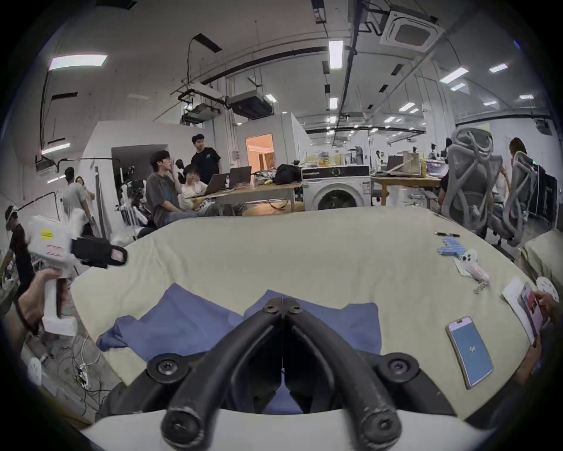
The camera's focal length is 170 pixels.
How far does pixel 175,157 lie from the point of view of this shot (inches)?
169 in

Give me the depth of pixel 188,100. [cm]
390 cm

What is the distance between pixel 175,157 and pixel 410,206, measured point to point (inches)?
227 in

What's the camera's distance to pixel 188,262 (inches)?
22 in

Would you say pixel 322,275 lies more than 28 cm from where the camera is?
yes

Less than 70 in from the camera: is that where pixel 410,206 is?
yes

